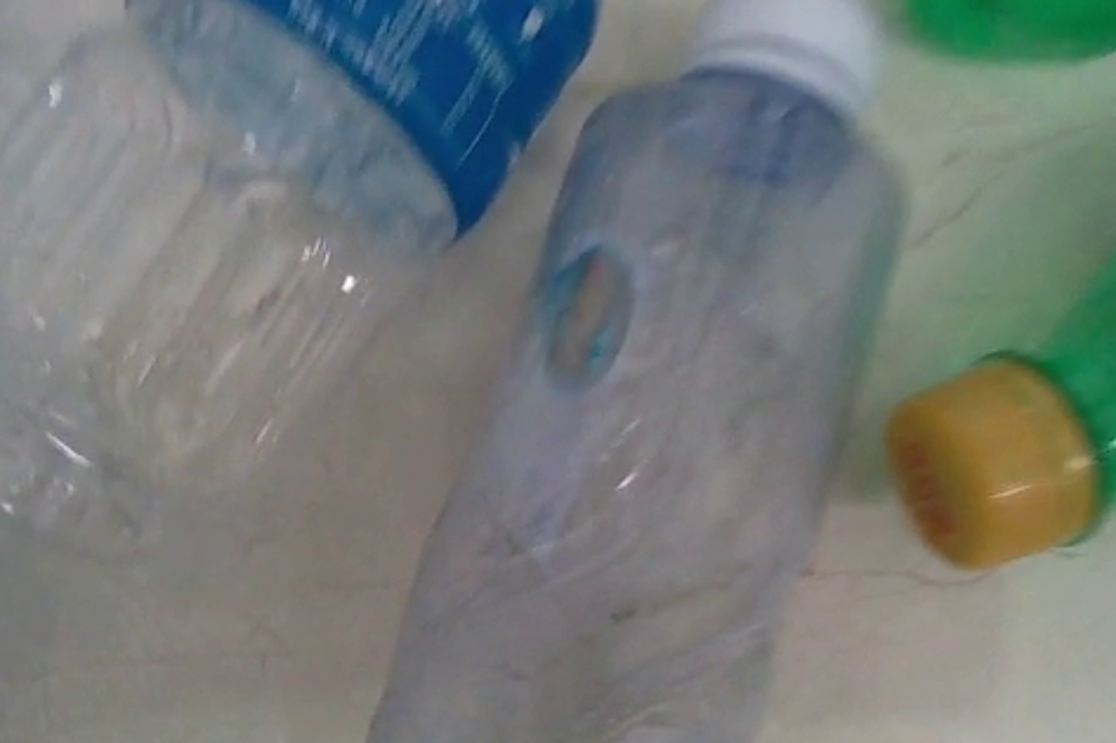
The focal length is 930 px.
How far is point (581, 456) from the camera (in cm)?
12.7
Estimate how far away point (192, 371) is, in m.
0.125
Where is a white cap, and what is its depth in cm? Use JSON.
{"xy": [791, 34], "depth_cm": 14.0}
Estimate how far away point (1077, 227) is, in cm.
18.3
